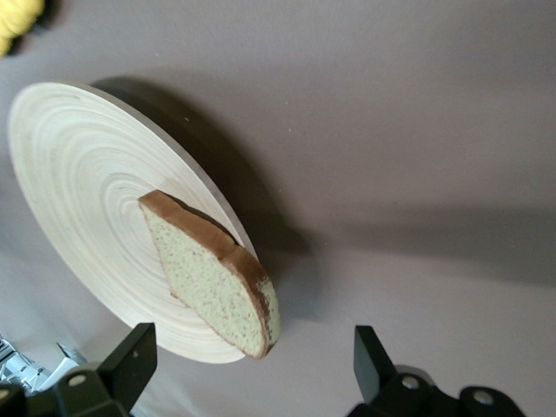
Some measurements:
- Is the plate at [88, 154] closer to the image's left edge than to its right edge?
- yes
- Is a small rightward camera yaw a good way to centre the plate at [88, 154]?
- no
